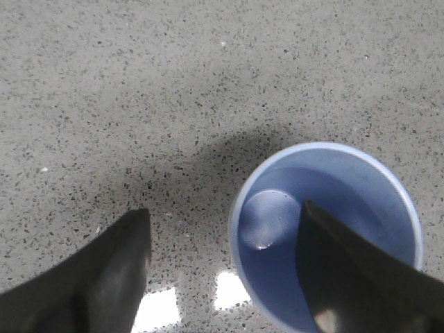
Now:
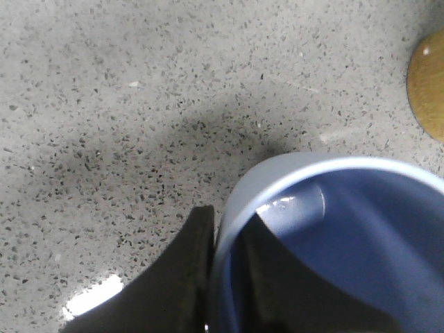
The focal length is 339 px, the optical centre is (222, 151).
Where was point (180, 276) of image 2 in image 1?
on the gripper
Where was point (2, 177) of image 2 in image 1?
[271, 92]
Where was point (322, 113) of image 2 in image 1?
out of view
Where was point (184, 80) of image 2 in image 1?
[397, 56]
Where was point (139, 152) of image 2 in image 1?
[359, 97]
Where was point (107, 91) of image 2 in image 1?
[345, 53]
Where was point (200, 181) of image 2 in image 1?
[399, 127]
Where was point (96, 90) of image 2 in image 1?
[338, 51]
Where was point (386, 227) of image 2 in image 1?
out of view
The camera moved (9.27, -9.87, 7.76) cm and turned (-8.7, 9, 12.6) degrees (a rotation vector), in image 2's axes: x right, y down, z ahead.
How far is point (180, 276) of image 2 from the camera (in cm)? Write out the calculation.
Same point in image 1: it moves with the camera, so can't triangulate
Estimated depth ≈ 7.5 cm
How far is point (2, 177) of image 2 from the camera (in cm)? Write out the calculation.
Same point in image 1: (271, 92)
Lens distortion: small
Without the rotation = (271, 92) rotated by (8.7, -9, -12.6) degrees = (198, 34)
Parallax in x = 198 - 2 = 196 px
Pixels from centre = 198 - 222 = -24 px
Depth = (focal length × move right - pixels from centre × move ahead) / parallax = (339 × 9.27 - (-24) × 7.76) / 196 = (3142.53 - (-186.24)) / 196 = 3328.77 / 196 = 17.0 cm
